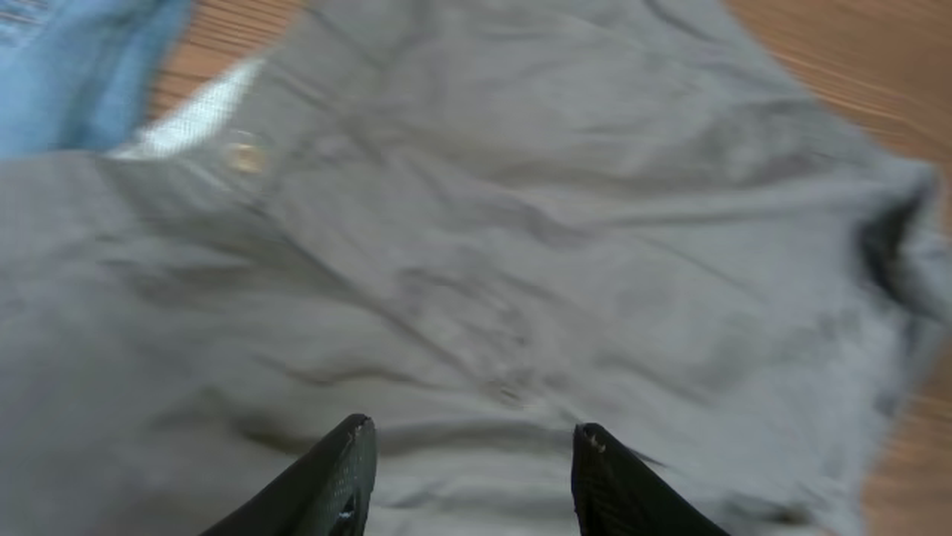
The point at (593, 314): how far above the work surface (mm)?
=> 0
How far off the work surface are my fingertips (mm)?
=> 182
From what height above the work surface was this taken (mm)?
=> 275
